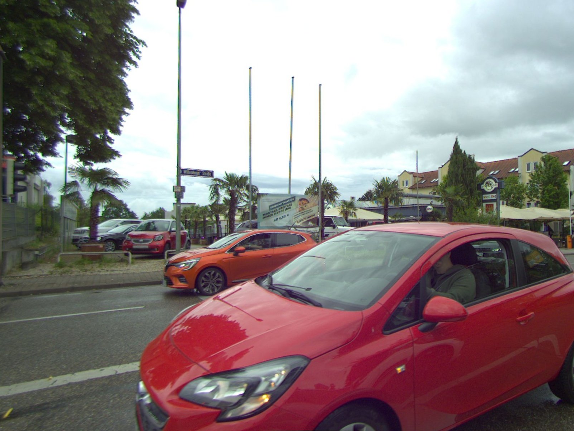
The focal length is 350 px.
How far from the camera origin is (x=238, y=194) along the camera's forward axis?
13.9m

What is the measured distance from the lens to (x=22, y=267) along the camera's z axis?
10.9 metres

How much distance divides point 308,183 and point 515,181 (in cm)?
4859

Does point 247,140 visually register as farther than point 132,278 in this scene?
Yes

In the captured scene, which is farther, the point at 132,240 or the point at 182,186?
the point at 132,240

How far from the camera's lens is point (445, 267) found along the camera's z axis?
274 cm

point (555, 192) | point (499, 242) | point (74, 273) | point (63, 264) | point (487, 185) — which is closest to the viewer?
point (499, 242)

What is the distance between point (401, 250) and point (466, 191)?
898 inches

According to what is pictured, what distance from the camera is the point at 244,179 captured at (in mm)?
14889

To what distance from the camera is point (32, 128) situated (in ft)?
57.5

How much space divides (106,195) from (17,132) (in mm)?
8721

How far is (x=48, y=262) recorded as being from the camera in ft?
38.7

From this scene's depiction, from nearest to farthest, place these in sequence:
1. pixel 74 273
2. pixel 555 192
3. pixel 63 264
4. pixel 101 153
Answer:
pixel 74 273, pixel 63 264, pixel 101 153, pixel 555 192

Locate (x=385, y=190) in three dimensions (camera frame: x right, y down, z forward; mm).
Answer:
(5238, -1258, 18383)

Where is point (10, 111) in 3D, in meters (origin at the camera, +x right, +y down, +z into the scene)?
(-12.40, -4.52, 16.90)

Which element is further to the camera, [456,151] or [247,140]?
[456,151]

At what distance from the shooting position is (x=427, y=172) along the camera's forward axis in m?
77.9

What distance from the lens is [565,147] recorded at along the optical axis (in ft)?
181

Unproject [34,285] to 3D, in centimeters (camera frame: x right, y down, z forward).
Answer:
(-599, 161, 888)

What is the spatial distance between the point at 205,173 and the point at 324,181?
19.4 ft

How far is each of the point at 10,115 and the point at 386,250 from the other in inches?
754

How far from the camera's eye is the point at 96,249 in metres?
12.0

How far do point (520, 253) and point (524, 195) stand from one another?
64.5 meters
